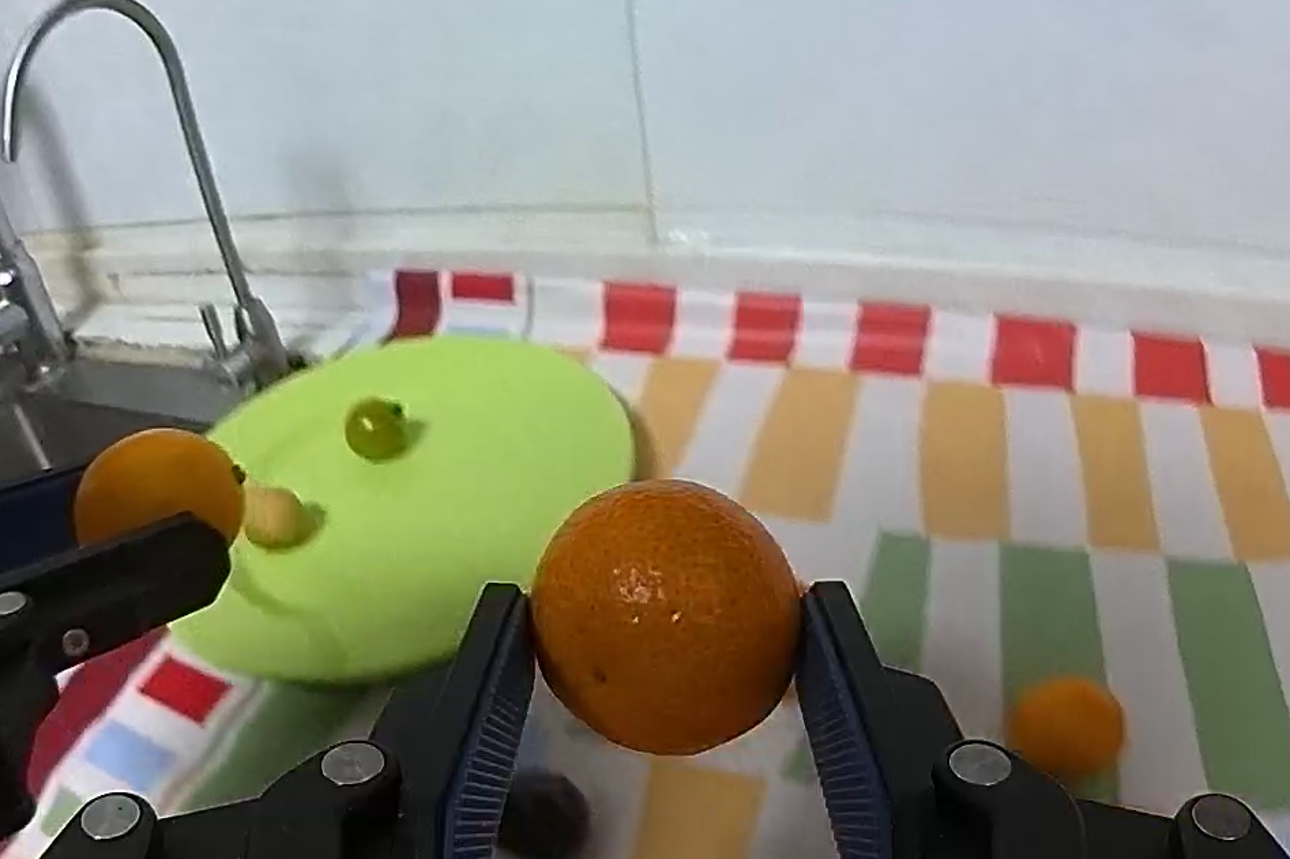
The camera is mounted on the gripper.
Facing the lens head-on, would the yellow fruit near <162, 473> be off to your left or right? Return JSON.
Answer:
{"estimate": "right"}
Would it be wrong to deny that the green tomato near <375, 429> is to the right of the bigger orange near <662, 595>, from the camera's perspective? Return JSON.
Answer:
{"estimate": "no"}
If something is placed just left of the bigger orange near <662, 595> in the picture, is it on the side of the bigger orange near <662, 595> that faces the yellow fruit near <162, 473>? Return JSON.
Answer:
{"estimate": "yes"}
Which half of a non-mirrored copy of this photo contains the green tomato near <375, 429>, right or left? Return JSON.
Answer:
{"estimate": "left"}
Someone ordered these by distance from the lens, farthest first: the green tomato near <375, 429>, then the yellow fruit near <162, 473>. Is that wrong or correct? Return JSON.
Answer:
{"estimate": "correct"}
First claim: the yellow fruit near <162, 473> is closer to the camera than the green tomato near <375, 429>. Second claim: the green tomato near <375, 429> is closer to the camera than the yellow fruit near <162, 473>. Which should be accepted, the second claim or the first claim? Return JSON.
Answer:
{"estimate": "the first claim"}
